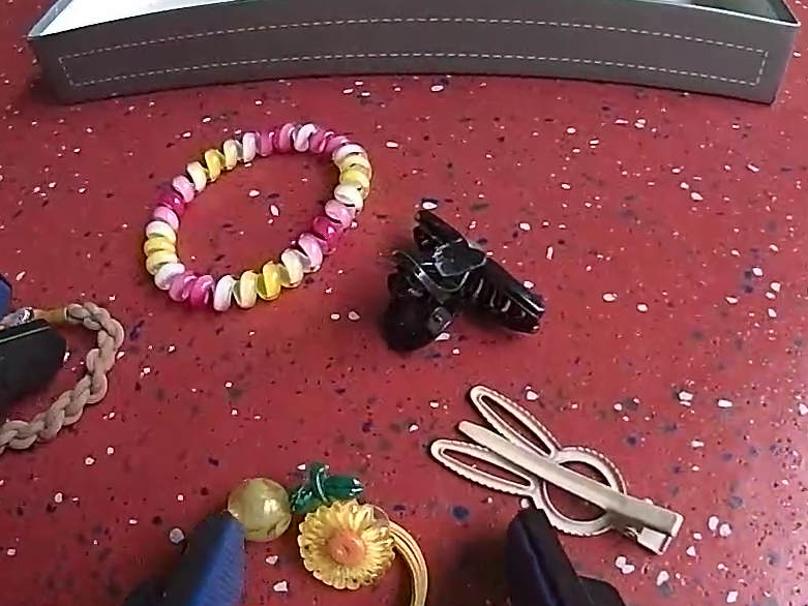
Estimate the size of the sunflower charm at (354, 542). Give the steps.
Actual size ≈ 1.8 cm
Edges: (302, 557), (390, 532)
Size in pixels = √((390 - 302)² + (557 - 532)²) = 91 px
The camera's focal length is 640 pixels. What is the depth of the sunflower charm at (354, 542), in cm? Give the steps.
Distance = focal length × actual size / size in pixels = 640 × 1.8 / 91 = 12.7 cm
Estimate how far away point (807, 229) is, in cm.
15.9
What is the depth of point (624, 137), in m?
0.185
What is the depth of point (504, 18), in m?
0.183
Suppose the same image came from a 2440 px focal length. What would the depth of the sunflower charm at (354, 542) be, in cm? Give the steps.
Distance = focal length × actual size / size in pixels = 2440 × 1.8 / 91 = 48.3 cm
